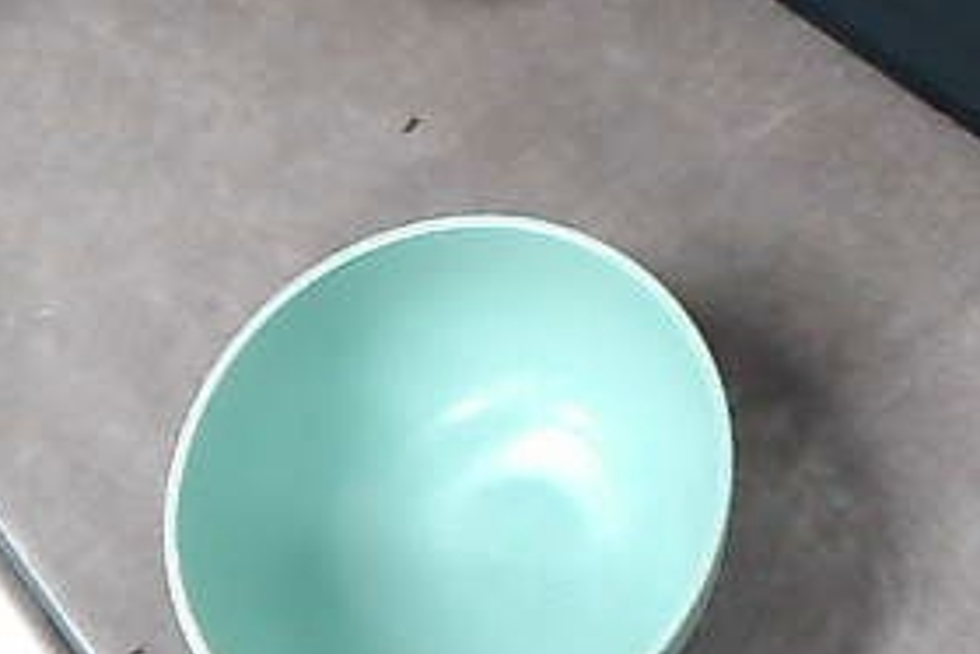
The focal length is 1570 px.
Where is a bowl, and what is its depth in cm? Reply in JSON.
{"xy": [453, 477], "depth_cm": 37.4}
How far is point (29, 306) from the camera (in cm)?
44.7
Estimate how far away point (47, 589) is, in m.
0.410
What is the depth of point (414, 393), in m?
0.372
